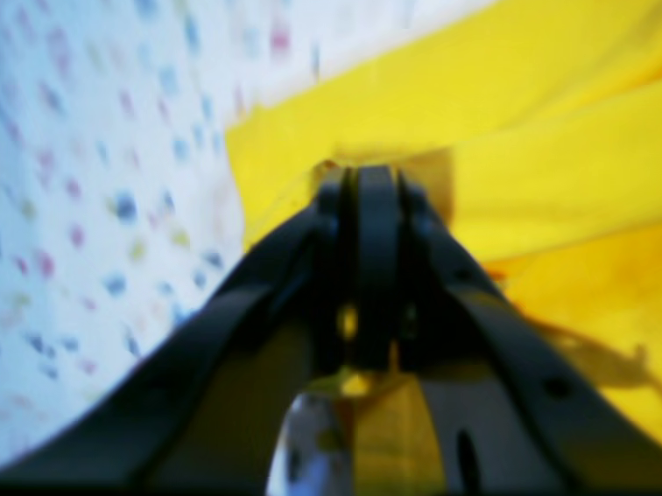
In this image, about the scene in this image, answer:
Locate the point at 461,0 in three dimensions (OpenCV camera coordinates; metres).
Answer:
(0.052, -0.099, 0.183)

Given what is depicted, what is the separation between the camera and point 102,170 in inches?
9.77

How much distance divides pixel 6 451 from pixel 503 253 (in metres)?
0.273

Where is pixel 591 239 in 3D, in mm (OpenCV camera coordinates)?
(90, -3, 158)

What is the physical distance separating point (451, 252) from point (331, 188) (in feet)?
0.104

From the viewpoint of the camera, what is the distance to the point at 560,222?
15.9 centimetres

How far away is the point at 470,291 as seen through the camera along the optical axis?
0.263 ft

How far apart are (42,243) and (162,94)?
4.06 inches

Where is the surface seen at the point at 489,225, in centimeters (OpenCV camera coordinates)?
(5.7, -0.8, 16.6)

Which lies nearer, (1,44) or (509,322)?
(509,322)

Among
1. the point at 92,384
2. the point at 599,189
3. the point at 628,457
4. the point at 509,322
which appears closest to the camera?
the point at 628,457

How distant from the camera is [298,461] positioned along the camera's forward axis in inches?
7.95

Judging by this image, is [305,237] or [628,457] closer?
[628,457]

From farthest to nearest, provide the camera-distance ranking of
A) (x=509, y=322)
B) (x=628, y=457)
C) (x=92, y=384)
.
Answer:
(x=92, y=384) → (x=509, y=322) → (x=628, y=457)

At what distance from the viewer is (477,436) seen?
72mm

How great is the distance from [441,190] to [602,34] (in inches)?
3.11

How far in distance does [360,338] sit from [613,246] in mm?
109

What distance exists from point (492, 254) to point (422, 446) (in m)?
0.078

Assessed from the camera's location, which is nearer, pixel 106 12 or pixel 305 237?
pixel 305 237

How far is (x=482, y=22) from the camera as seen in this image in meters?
0.177

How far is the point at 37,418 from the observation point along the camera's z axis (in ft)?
0.844

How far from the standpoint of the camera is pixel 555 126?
0.158 metres

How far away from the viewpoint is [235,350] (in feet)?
0.234
